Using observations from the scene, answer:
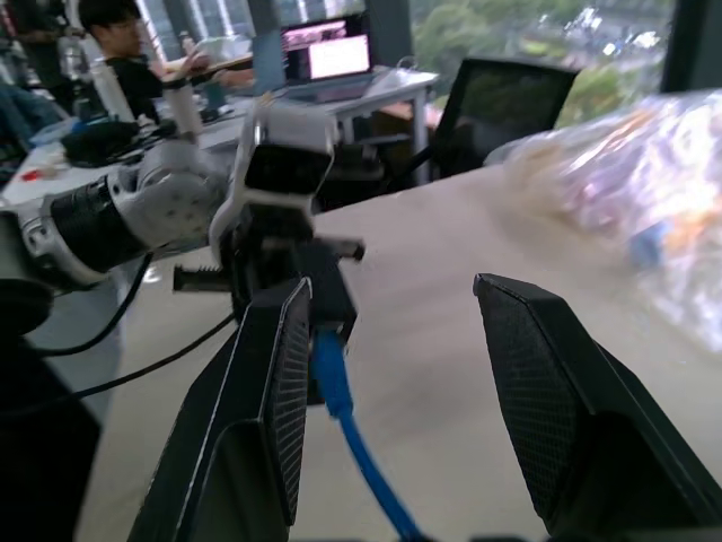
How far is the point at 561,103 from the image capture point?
3.446 ft

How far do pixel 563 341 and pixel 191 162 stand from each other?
0.28 metres

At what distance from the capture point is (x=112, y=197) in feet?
0.94

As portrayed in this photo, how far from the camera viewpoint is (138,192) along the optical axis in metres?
0.29

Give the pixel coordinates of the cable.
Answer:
(349, 440)

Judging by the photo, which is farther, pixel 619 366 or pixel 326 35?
pixel 326 35

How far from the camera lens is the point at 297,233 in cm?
25.2

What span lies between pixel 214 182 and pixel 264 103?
0.327 feet

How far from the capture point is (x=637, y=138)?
1.661 ft

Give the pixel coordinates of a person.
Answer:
[112,33]

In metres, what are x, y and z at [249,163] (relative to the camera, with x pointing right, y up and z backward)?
(-0.053, 0.054, -0.220)

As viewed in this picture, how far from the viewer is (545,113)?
107.5 cm

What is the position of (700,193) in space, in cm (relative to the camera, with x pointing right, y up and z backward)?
(35.3, 8.0, -44.9)

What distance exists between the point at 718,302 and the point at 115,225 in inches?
18.32

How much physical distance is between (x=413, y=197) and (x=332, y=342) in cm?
54.6

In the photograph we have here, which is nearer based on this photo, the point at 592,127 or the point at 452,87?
the point at 592,127

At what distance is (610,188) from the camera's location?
47.7 cm

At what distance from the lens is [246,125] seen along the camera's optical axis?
217mm

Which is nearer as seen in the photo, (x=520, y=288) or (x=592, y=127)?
(x=520, y=288)
